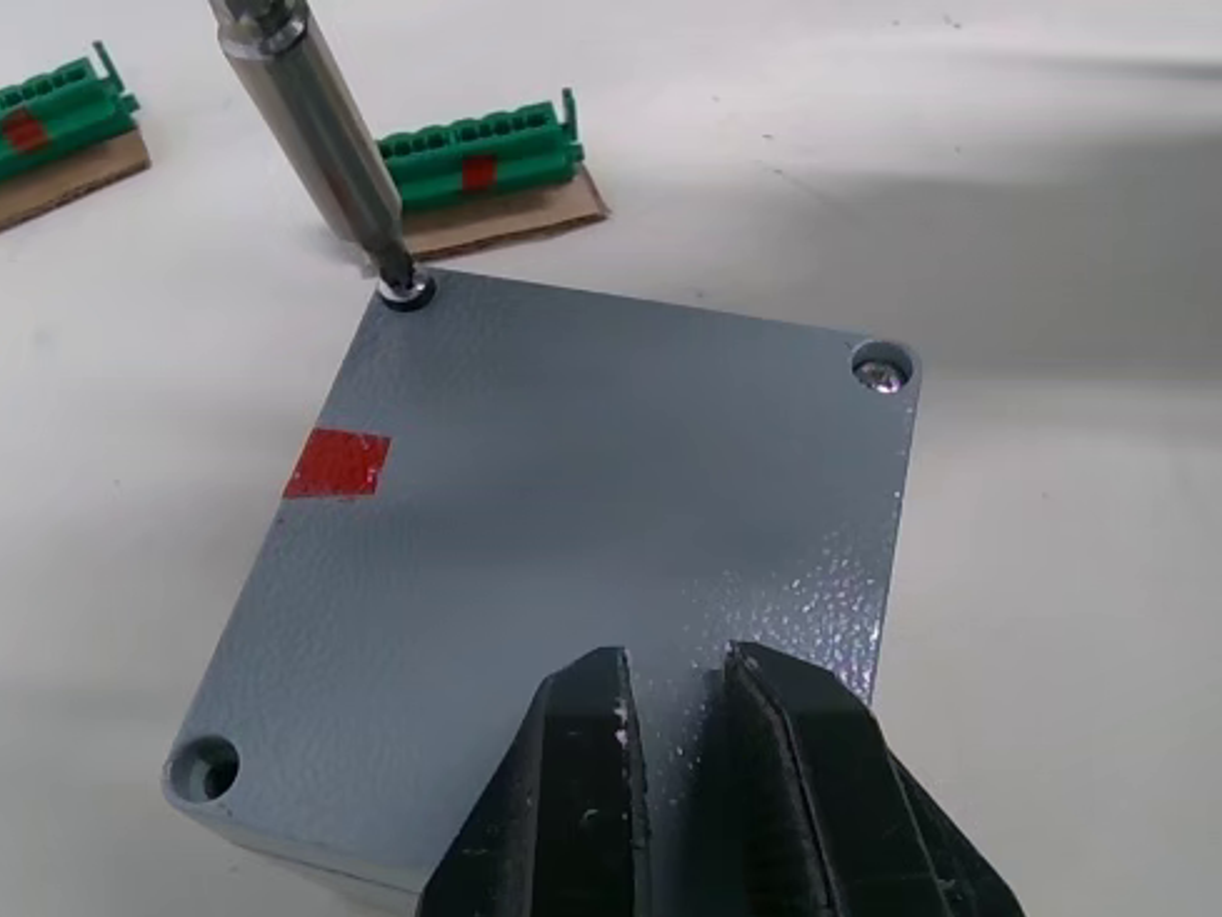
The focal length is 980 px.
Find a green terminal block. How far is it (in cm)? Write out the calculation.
Position in the image: (501, 151)
Endpoints: (475, 121), (493, 191)
Size in pixels = √((493 - 475)² + (191 - 121)²) = 72 px
Actual size ≈ 1.5 cm
Distance from the camera = focal length · actual size / size in pixels = 980 · 1.5 / 72 = 20.4 cm
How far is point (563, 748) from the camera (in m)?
0.074
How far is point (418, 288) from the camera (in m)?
0.121
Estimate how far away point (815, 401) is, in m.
0.117
